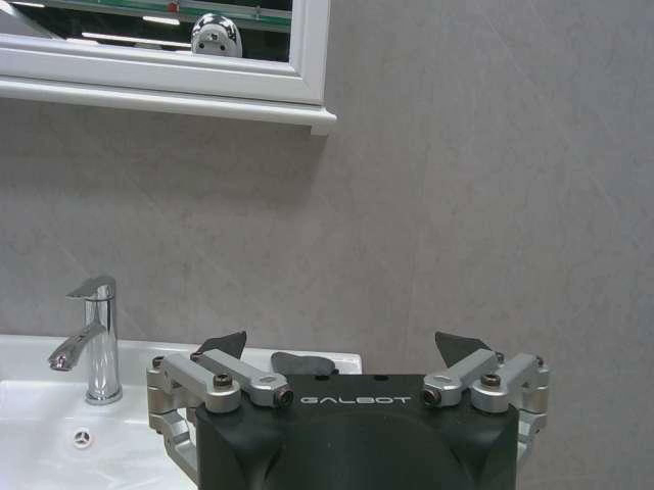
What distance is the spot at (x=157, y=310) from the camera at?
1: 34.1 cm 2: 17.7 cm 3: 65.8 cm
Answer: 3: 65.8 cm
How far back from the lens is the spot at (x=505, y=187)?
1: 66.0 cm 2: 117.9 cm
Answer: 1: 66.0 cm
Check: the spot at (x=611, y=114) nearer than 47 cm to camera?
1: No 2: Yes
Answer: 1: No
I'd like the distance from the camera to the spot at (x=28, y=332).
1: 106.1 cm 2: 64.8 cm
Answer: 2: 64.8 cm
